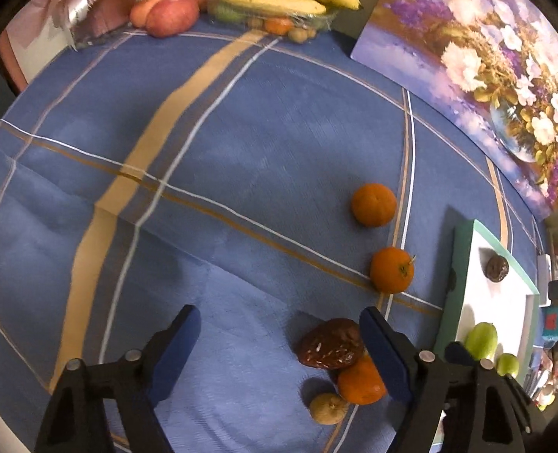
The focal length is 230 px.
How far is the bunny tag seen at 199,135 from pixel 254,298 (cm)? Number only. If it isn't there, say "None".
None

is there a dark brown fruit here
Return a boolean.
true

